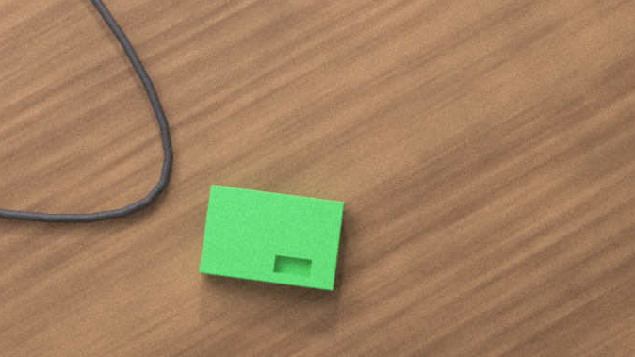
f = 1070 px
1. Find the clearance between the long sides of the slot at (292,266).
9 mm
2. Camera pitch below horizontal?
85 degrees
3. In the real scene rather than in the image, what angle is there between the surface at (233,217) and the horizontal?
0 degrees
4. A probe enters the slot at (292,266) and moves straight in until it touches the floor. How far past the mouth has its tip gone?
5 mm
